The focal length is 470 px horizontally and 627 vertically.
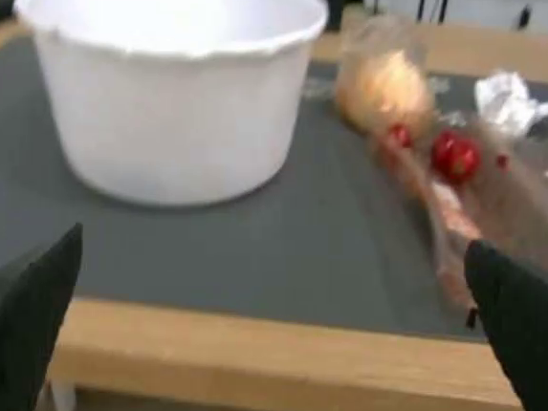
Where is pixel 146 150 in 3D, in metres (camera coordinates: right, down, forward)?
(-0.081, -0.026, 0.292)

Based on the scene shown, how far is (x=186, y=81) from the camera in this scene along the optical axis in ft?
0.888

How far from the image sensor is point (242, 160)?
0.322m

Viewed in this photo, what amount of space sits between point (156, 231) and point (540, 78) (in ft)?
1.759

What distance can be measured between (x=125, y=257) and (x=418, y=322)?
0.175 m

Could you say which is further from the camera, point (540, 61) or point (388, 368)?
point (540, 61)

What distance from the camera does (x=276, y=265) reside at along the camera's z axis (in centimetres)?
29.3

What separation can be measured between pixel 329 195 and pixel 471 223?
9.9 centimetres

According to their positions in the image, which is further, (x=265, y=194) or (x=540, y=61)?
(x=540, y=61)

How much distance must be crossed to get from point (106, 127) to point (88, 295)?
3.18 inches

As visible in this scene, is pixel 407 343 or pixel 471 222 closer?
pixel 407 343

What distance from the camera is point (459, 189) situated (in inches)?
14.78

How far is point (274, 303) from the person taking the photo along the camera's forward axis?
0.267 meters

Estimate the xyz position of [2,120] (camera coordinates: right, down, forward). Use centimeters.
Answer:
(-23.5, -5.5, 38.7)

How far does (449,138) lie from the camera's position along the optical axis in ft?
1.283

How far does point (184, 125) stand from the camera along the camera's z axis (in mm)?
287

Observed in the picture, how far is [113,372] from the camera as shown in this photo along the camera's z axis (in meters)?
0.234
